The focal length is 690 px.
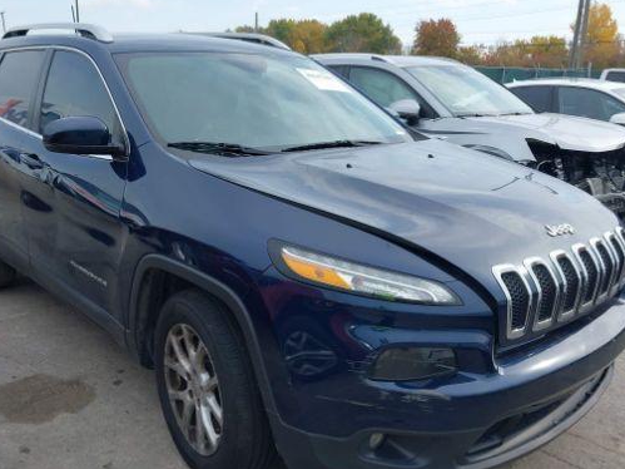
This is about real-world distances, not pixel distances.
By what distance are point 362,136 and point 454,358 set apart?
172cm

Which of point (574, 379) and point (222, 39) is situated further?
point (222, 39)

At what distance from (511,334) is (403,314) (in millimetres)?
401

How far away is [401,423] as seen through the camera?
217 cm

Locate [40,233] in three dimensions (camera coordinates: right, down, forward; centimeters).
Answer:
(-153, 0, 384)

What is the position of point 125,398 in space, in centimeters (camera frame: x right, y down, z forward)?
(-97, 85, 354)

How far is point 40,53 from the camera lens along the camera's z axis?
13.4ft

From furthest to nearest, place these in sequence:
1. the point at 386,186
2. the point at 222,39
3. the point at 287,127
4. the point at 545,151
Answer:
1. the point at 545,151
2. the point at 222,39
3. the point at 287,127
4. the point at 386,186

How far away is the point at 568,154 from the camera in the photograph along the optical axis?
6.10m

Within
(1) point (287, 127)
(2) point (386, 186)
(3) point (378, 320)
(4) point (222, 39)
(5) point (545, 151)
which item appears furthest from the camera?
(5) point (545, 151)

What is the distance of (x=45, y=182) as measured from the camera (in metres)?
3.68

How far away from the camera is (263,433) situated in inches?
100

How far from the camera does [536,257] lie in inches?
96.5

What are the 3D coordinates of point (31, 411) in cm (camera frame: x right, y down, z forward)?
(-140, 88, 337)

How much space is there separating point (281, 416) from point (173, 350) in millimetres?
740

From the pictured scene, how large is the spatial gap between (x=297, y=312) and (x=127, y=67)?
1.76m

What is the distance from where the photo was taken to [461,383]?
219 centimetres

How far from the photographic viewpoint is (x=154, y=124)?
3.10 metres

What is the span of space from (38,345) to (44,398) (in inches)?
29.0

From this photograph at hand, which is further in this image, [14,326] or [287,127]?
[14,326]

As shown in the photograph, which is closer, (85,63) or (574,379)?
(574,379)

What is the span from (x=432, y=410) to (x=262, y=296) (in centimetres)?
67

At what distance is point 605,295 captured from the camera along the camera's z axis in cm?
281
